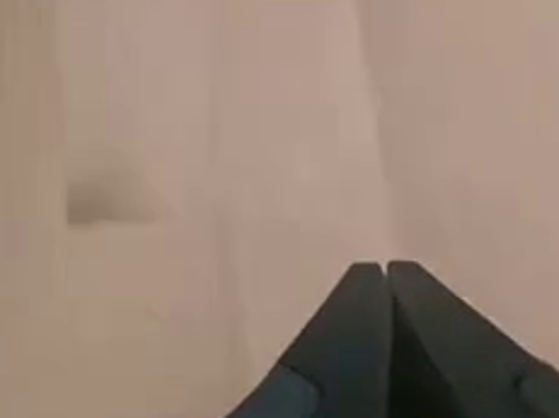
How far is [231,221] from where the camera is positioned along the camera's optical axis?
22.4cm

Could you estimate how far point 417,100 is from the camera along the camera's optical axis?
9.10 inches

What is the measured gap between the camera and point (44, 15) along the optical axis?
244 mm

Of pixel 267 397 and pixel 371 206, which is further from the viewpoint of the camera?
pixel 371 206

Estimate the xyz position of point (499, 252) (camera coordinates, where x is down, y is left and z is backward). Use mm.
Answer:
(12, -61, -218)

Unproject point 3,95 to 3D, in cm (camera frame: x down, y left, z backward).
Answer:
(-3.4, 8.3, -23.8)

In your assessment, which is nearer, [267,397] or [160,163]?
[267,397]

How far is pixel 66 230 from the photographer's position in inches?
8.88

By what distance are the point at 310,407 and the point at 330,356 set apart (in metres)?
0.011

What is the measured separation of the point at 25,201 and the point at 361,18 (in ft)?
0.374

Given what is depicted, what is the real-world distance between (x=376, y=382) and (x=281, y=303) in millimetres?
142

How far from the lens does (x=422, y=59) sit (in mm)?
234

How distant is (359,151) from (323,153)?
0.035 feet

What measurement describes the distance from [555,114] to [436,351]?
0.166 meters

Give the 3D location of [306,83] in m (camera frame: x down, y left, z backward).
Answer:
(-0.038, -0.008, -0.234)

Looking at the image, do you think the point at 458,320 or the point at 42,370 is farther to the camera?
the point at 42,370

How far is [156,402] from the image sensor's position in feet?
0.695

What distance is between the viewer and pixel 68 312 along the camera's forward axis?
0.719 feet

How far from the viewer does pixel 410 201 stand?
22.3 centimetres

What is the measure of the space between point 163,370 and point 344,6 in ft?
0.396

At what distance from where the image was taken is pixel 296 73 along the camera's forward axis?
9.25 inches
